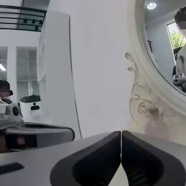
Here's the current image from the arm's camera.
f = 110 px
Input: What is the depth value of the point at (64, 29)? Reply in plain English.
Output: The point at (64, 29) appears at a camera distance of 106.6 cm.
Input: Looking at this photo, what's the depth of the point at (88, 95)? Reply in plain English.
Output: Seen from the camera, the point at (88, 95) lies at a depth of 82.2 cm.
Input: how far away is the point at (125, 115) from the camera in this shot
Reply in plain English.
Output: The distance between the lens and the point at (125, 115) is 49.3 cm.
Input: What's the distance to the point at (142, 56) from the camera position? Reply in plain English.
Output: The point at (142, 56) sits 34.4 cm from the camera.
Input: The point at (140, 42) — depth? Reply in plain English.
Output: The point at (140, 42) sits 34.5 cm from the camera.
